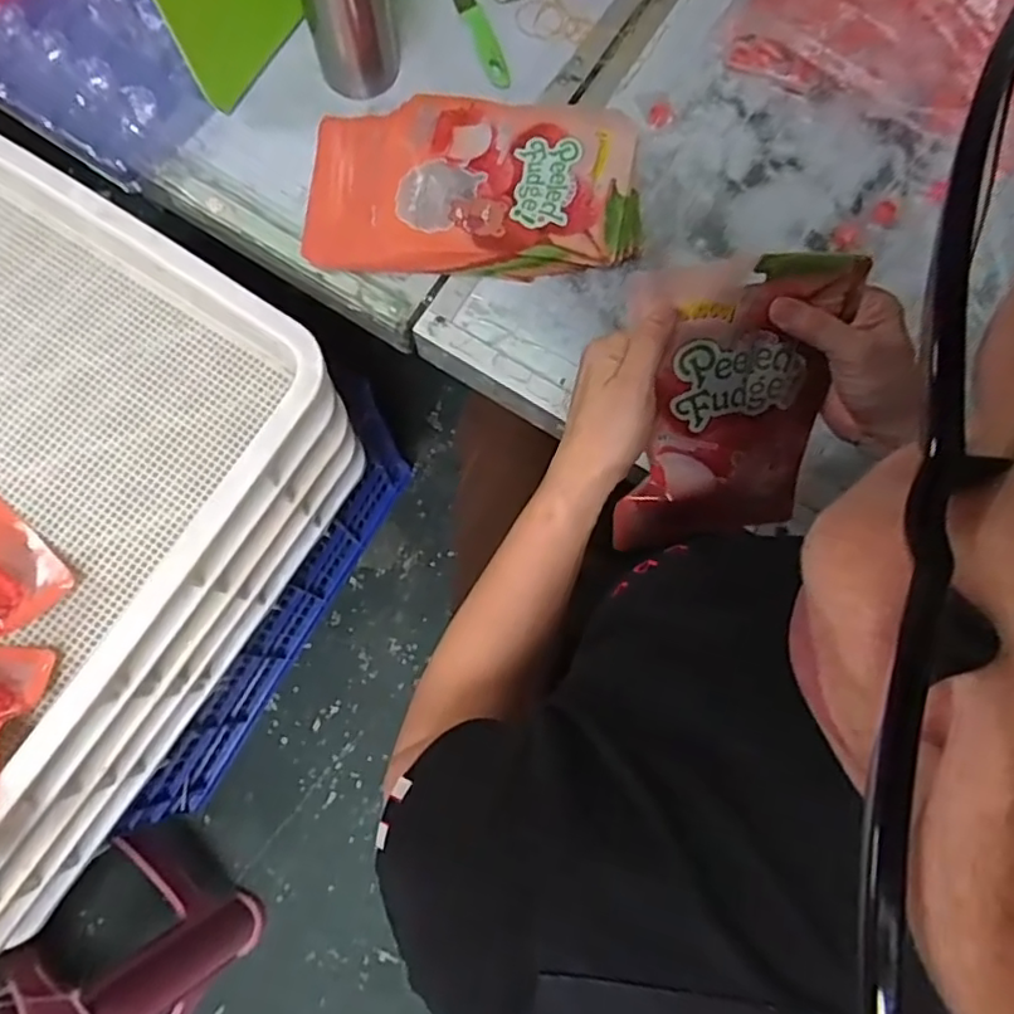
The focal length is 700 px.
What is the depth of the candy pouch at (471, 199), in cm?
67.1
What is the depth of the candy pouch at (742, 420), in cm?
48.4
